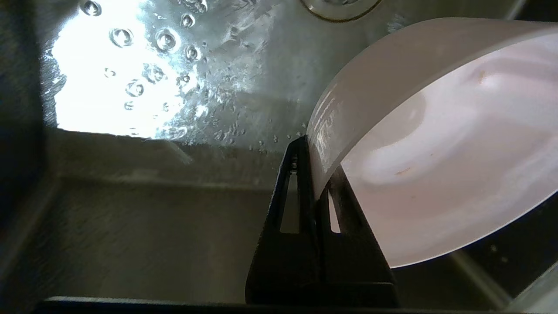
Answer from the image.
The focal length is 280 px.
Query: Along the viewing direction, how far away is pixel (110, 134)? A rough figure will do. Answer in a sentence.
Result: In this image, the depth of pixel (110, 134) is roughly 287 millimeters.
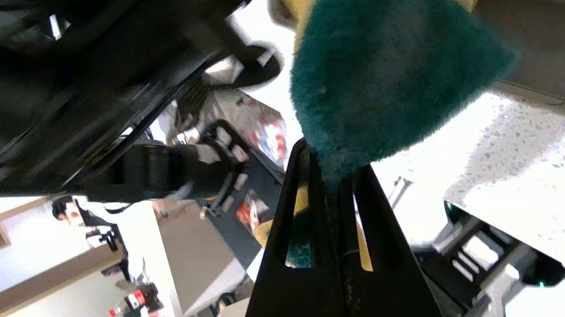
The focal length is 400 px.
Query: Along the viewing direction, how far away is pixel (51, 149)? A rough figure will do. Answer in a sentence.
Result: In this image, the depth of pixel (51, 149) is roughly 209 millimeters.
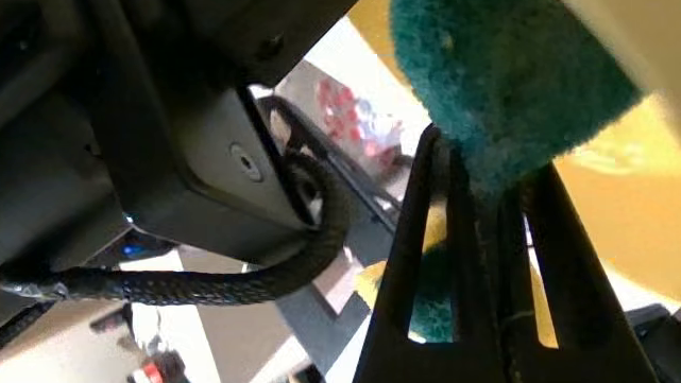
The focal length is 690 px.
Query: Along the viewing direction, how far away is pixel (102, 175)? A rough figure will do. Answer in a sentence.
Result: In this image, the depth of pixel (102, 175) is roughly 160 millimeters.
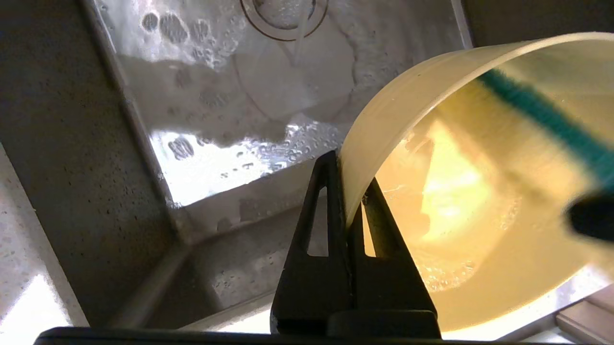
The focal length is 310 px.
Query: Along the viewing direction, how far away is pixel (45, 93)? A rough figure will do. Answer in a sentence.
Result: In this image, the depth of pixel (45, 93) is roughly 252 millimeters.
